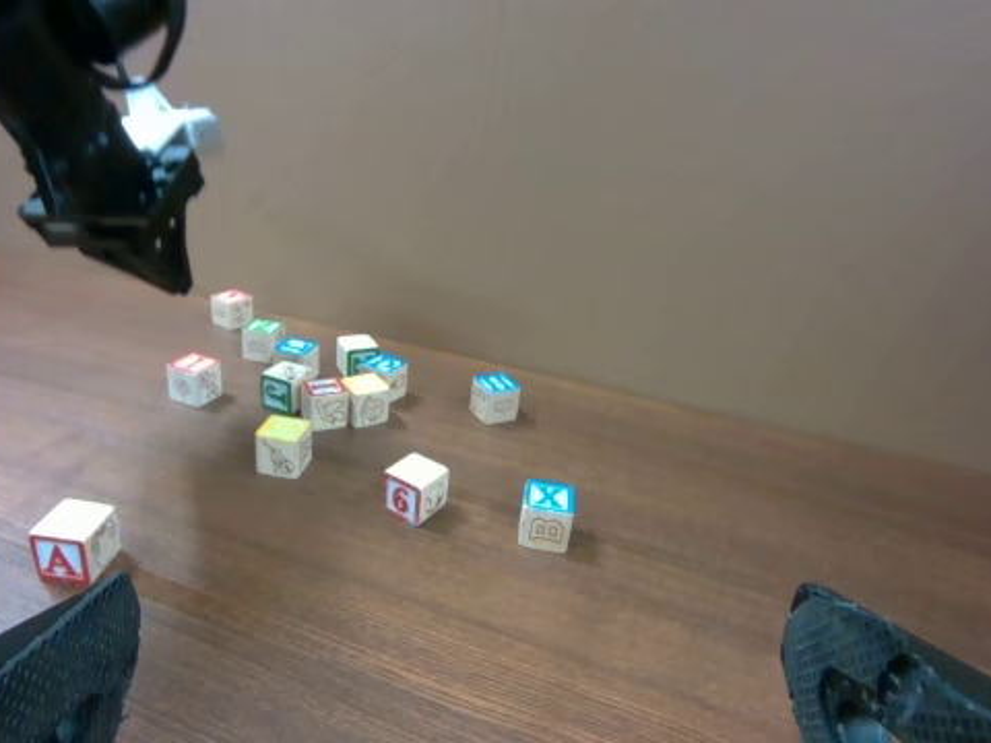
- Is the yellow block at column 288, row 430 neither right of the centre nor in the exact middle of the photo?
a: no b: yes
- b
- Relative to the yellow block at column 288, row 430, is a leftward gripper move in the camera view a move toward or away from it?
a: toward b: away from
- a
